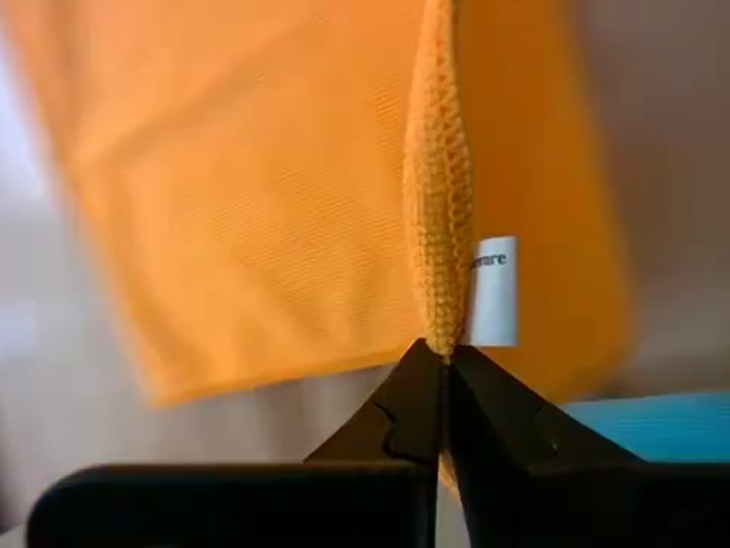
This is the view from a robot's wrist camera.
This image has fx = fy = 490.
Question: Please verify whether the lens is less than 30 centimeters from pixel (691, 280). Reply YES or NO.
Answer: YES

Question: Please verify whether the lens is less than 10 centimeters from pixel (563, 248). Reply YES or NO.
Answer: NO

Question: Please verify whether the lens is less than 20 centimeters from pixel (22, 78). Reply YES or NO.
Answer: NO

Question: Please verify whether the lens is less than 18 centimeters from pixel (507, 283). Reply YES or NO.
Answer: YES

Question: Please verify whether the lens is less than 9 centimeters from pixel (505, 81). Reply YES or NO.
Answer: NO

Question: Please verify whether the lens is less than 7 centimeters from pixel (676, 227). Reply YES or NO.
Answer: NO

